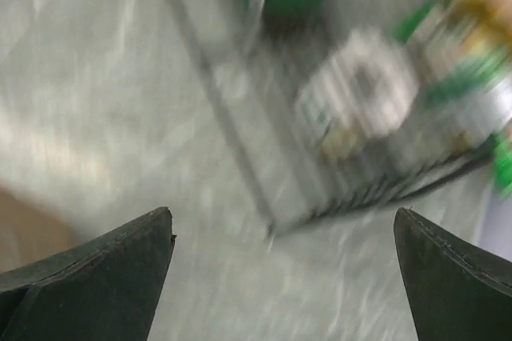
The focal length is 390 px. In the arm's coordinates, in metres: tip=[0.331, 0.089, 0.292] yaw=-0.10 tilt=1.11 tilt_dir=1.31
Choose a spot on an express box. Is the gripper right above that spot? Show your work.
Express box: at (4, 225)
Where the gripper would land: (210, 239)
Offset right in the image ≈ -0.193 m
Offset up in the image ≈ 0.010 m
Image right, in the arm's axes = (cos(yaw), sin(yaw)) = (cos(-0.10), sin(-0.10)) = (0.995, -0.100)
Image up, in the arm's axes = (-sin(yaw), cos(yaw)) = (0.100, 0.995)
Move = offset right × image right + offset up × image up = -0.193 × (0.995, -0.100) + 0.010 × (0.100, 0.995) = (-0.191, 0.029) m
New position = tip + move = (0.331, 0.089) + (-0.191, 0.029) = (0.140, 0.118) m
Distance to move = √((-0.191)² + 0.029²) = 0.193 m
Lined up (within 0.02 m)? 0.193 ≥ 0.02, so no
